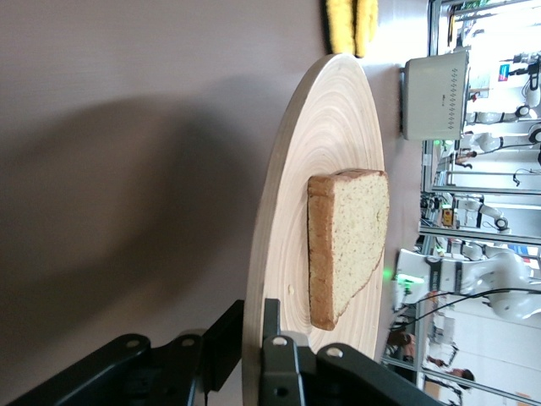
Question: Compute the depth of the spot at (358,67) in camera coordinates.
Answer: 25.1 cm

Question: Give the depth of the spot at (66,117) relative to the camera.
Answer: 16.8 cm

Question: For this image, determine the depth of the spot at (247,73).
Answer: 30.4 cm

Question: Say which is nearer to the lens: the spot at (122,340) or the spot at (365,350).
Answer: the spot at (122,340)

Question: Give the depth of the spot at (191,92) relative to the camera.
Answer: 24.4 cm

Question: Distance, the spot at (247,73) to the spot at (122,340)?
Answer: 25.7 cm

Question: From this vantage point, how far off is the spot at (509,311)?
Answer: 101.6 cm

